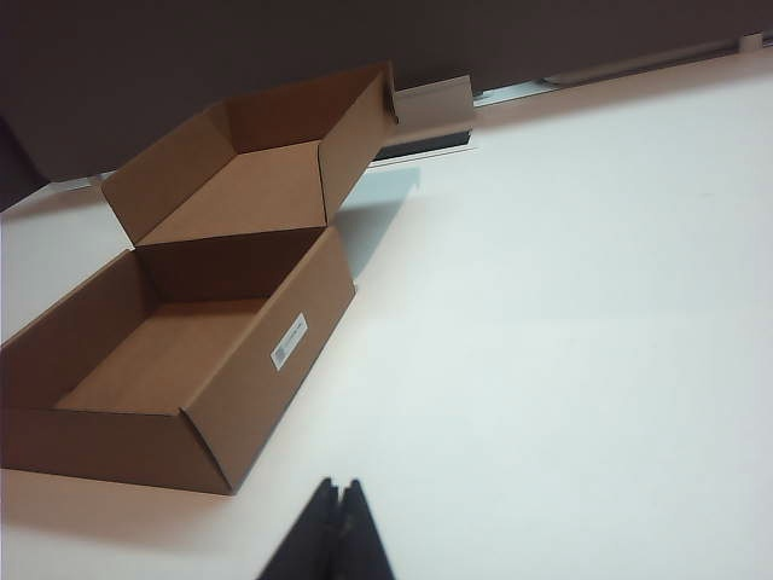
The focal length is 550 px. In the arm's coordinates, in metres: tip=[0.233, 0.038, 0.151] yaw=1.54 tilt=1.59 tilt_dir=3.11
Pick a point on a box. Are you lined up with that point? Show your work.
Box: at (182, 364)
Where the gripper would land if it went straight down: below the picture
Gap right in the picture: about -0.189 m
Gap up in the picture: about 0.251 m
Picture right, in the arm's axes = (cos(yaw), sin(yaw)) = (cos(1.54), sin(1.54)) = (0.031, 1.000)
Picture up, in the arm's axes = (-sin(yaw), cos(yaw)) = (-1.000, 0.031)
Move = gap right * picture right + gap up * picture up = -0.189 * (0.031, 1.000) + 0.251 * (-1.000, 0.031) = (-0.257, -0.181) m
Target = tip + move = (0.233, 0.038) + (-0.257, -0.181) = (-0.024, -0.143) m
Distance to move = sqrt((-0.257)^2 + (-0.181)^2) = 0.314 m
Lined up (within 0.02 m)? 0.314 >= 0.02, so no
